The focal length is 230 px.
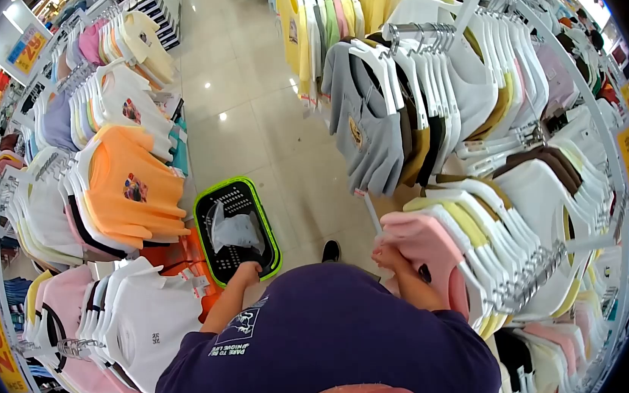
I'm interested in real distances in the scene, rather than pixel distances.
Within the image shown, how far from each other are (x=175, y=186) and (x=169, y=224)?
0.207 meters

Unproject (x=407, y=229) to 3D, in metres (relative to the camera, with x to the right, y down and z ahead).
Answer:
(0.239, 0.085, 0.559)

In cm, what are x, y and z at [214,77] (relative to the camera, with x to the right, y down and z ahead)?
(-87.1, -106.1, 172.5)

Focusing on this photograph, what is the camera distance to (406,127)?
498mm

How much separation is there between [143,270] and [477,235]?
2.998ft

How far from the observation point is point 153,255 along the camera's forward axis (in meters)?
0.982

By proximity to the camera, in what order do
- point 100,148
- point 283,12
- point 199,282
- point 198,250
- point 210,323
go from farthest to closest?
point 198,250
point 199,282
point 283,12
point 100,148
point 210,323

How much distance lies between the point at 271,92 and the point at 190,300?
150.3cm

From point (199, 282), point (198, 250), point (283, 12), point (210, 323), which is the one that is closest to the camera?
point (210, 323)

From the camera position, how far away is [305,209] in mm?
1492

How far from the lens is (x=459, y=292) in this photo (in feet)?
1.400

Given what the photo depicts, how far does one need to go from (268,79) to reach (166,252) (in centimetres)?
145.1

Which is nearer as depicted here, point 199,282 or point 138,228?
point 138,228

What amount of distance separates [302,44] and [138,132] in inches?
30.30

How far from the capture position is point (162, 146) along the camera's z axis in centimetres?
101.5

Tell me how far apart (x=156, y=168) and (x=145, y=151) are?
106mm

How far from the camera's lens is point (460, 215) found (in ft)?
1.449

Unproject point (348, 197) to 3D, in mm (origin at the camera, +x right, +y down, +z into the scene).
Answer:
(219, 5, 1484)

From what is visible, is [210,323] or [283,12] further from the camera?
[283,12]

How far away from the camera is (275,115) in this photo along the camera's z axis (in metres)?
1.583

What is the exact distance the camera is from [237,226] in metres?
1.218

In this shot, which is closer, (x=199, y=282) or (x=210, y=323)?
(x=210, y=323)

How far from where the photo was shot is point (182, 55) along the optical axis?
183.8cm
